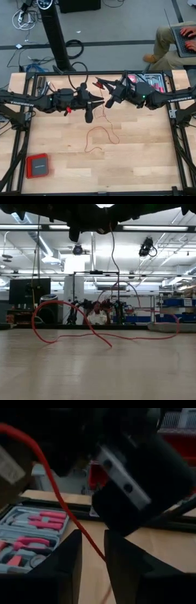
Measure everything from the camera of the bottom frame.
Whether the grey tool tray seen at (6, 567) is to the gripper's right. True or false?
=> False.
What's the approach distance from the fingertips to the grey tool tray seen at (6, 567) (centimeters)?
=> 22.1
